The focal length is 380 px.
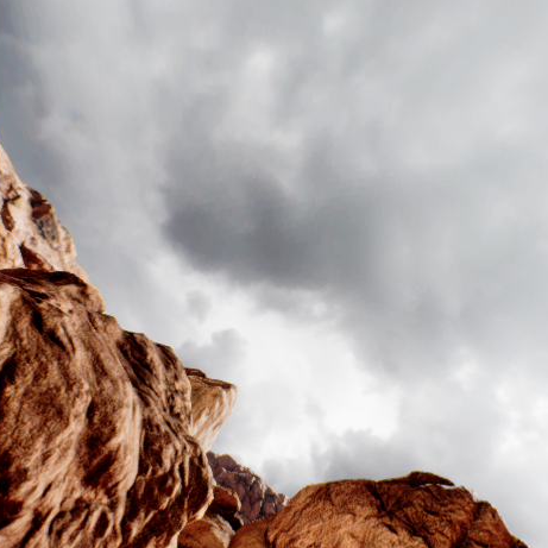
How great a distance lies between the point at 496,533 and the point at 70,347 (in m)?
29.4

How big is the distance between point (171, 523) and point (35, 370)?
361 inches

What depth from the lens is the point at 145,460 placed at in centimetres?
1583

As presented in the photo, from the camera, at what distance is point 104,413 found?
45.1 ft

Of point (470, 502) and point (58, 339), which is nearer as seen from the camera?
point (58, 339)

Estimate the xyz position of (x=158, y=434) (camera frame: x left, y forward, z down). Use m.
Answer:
(4.95, 16.67, 7.12)

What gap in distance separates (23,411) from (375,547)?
25.4m

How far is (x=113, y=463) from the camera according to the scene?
13.8m

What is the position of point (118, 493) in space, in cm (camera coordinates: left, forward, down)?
(582, 1441, 841)

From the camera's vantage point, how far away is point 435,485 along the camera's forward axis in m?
29.4

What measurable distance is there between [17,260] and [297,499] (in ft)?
144

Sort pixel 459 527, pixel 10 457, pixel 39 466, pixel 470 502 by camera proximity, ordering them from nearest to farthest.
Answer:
pixel 10 457 < pixel 39 466 < pixel 459 527 < pixel 470 502

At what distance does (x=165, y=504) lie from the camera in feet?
52.3

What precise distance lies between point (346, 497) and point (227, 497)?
17.2 metres

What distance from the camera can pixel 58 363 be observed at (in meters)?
13.0

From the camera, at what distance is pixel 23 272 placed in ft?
64.3

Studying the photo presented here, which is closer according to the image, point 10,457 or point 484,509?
point 10,457

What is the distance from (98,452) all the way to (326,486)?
1007 inches

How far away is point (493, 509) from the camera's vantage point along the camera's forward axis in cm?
2542

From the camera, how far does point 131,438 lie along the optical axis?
49.3 feet

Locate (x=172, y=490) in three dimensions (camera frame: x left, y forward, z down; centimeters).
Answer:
(431, 1633, 950)

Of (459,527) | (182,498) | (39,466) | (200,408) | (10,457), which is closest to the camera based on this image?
(10,457)

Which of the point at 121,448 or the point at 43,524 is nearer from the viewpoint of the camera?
the point at 43,524
